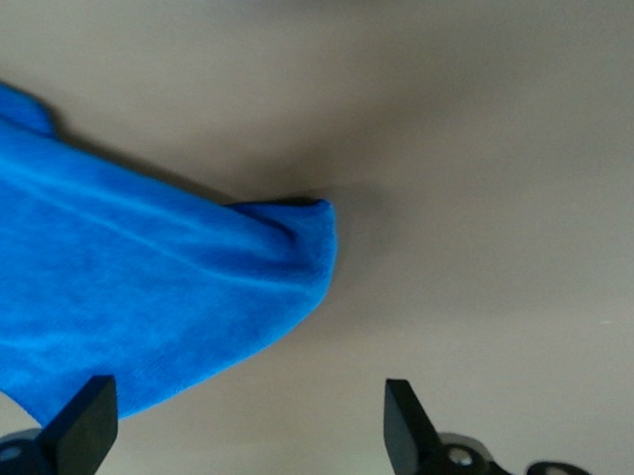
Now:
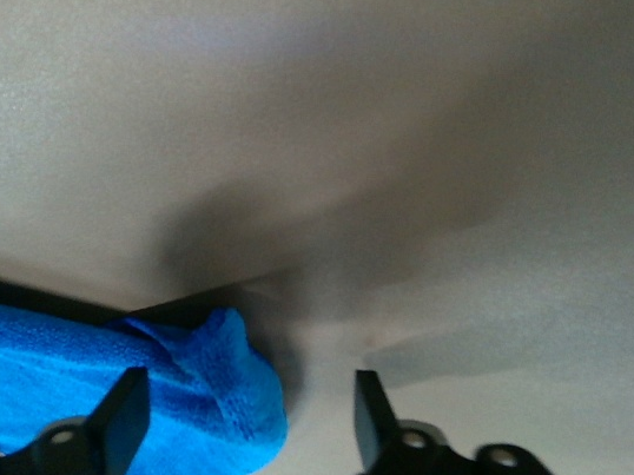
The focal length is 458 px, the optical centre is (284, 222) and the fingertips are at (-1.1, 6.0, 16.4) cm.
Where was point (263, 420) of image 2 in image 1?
[330, 262]
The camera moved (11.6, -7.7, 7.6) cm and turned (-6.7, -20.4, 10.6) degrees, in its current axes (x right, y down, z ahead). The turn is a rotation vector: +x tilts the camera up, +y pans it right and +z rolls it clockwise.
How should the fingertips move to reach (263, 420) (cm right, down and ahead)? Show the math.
In image 1: (330, 262)
Lens distortion: small
Corrected for the turn = (330, 262) rotated by (6.7, 20.4, -10.6) degrees = (510, 183)
Shift in x = 510 - 263 = 247 px
Pixels from centre = 510 - 284 = 226 px
Depth = (focal length * move right - pixels from centre * move ahead) / shift = (458 * 11.6 - 226 * 7.6) / 247 = (5312.8 - 1717.6) / 247 = 3595.2 / 247 = 14.6 cm
Right of the camera = (x - centre x) * depth / focal length = (263 - 284) * 14.6 / 458 = -0.7 cm
Down from the camera = (y - centre y) * depth / focal length = (420 - 222) * 14.6 / 458 = 6.3 cm
From the fingertips = (right, down, depth) - fingertips = (-0.7, 6.3, 14.6) - (-1.1, 6.0, 16.4) = (0.4, 0.3, -1.8) cm
Between the fingers? yes
